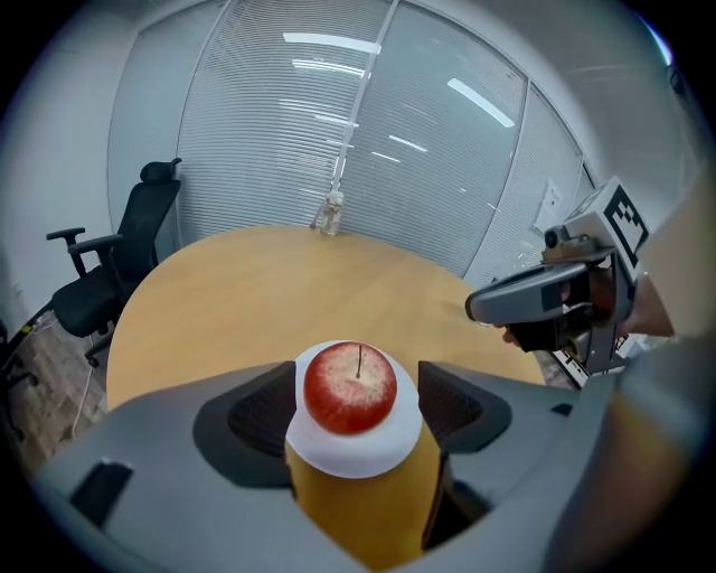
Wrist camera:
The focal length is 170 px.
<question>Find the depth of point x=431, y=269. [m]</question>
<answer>I'd say 0.668 metres.</answer>
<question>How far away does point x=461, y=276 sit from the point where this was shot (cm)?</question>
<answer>That's 121.0 centimetres.</answer>
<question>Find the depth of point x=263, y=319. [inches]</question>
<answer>The camera is 8.8 inches from point x=263, y=319.</answer>
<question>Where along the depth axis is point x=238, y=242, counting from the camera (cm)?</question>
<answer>Approximately 42.1 centimetres.</answer>
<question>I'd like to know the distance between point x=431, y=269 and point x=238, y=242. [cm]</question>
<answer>Roughly 69.4 centimetres in a straight line.</answer>
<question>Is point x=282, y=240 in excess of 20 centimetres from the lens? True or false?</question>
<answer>True</answer>
